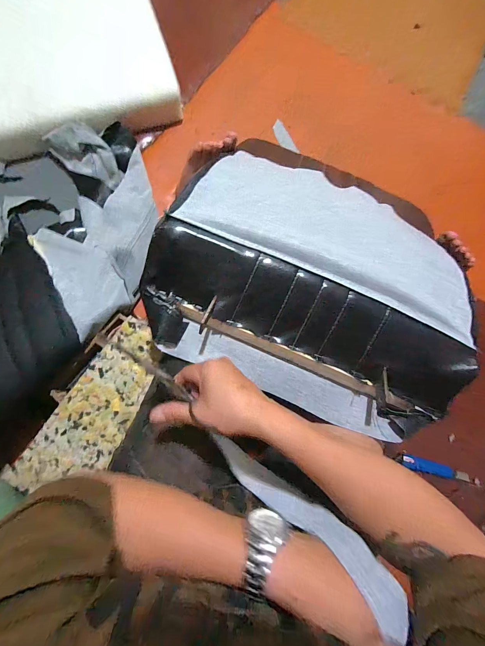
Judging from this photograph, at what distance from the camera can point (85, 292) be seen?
60.8cm

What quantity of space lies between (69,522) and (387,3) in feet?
4.79

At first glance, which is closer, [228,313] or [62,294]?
[228,313]

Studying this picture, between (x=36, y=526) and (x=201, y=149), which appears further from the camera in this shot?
(x=201, y=149)

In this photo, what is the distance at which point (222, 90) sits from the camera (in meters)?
0.78

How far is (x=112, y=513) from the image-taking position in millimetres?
285

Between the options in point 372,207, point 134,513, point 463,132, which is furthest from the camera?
point 463,132

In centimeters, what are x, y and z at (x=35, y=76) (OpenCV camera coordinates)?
(-53.5, -64.0, 72.6)

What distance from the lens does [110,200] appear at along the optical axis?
0.68m

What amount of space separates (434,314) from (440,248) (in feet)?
0.53

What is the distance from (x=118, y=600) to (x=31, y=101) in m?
1.04

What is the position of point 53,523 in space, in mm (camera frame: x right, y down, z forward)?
(-164, 174, 260)

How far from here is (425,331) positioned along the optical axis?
42.1 cm

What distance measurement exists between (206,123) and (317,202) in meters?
0.49

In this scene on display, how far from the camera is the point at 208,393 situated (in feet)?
1.11

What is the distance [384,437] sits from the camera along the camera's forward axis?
1.476ft

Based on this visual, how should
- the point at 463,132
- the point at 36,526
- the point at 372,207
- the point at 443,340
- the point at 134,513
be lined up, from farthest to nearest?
the point at 463,132 > the point at 372,207 > the point at 443,340 > the point at 134,513 > the point at 36,526

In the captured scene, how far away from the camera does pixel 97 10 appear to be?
71.3 cm

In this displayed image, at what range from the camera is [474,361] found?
41.2 cm

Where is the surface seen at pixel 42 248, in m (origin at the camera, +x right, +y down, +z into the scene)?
(-0.435, -0.163, 0.624)

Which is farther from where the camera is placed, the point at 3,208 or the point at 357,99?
the point at 357,99

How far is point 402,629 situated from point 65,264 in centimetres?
74.1

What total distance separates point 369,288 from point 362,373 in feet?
0.42
